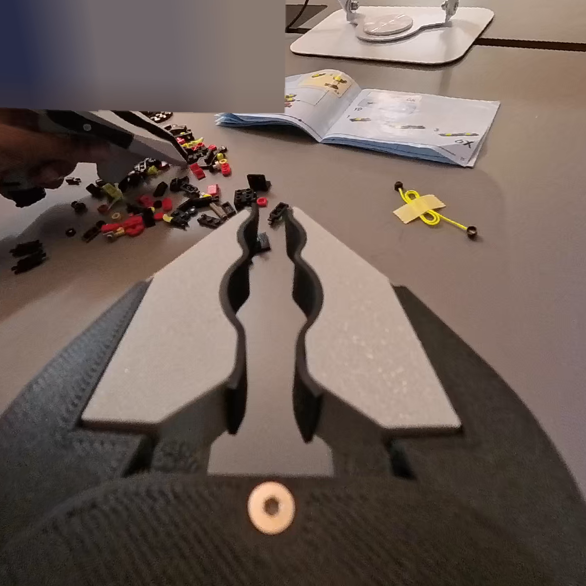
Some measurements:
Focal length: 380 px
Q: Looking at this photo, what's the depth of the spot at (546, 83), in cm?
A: I'd say 35.0 cm.
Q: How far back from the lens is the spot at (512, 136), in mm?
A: That's 312 mm.
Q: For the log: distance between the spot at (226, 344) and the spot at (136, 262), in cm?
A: My estimate is 24.0 cm.
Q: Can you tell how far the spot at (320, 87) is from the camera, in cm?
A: Around 37.1 cm.
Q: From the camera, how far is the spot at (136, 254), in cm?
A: Maybe 29.6 cm.
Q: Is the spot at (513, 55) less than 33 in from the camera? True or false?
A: True.
